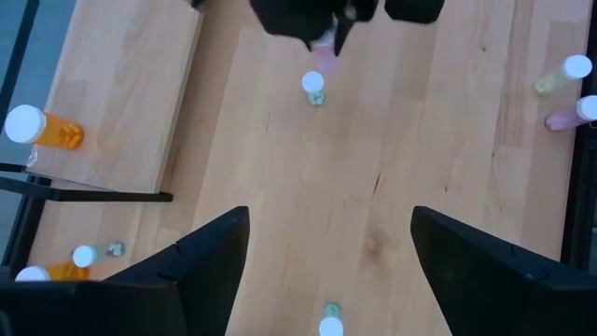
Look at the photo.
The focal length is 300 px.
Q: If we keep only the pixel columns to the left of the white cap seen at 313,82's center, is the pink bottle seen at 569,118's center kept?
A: no
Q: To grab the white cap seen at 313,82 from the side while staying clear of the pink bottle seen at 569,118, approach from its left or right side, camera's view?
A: left
